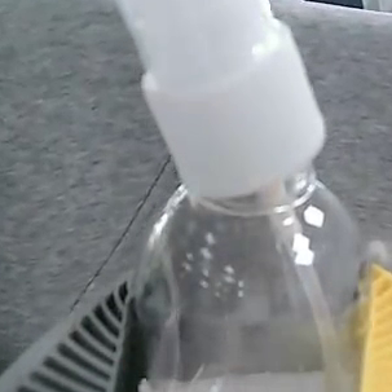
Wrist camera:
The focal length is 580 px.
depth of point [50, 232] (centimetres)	31
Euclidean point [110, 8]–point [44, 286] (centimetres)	15
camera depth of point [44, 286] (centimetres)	32
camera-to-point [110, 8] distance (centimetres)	28
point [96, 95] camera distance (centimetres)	29
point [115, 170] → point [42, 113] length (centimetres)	5
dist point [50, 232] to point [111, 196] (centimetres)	4
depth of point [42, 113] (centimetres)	29
